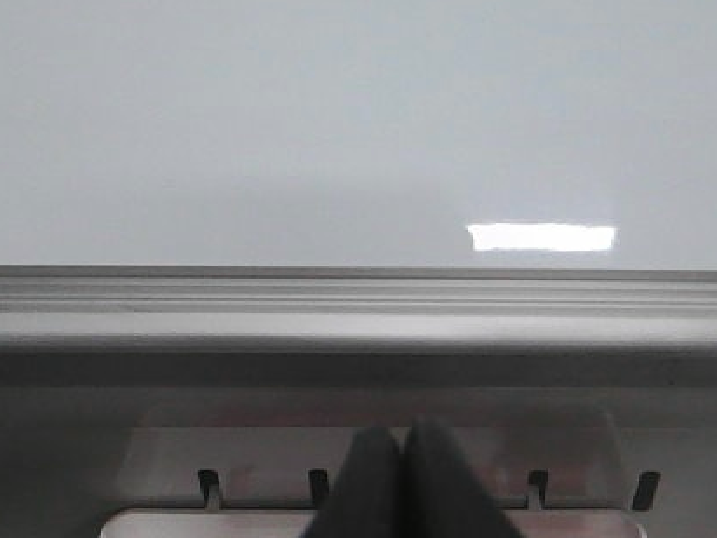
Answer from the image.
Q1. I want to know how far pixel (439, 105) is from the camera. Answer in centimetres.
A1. The range from the camera to pixel (439, 105) is 20.6 centimetres.

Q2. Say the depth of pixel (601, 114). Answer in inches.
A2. Pixel (601, 114) lies at roughly 8.0 inches from the camera.

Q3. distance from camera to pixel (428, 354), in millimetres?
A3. Pixel (428, 354) has a depth from the camera of 208 millimetres.

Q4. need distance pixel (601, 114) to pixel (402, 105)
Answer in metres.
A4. Measured point to point, pixel (601, 114) and pixel (402, 105) are 0.048 metres apart.

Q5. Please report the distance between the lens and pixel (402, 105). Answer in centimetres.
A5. The estimated depth of pixel (402, 105) from the camera is 20.6 centimetres.

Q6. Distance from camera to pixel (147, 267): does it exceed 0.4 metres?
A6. No

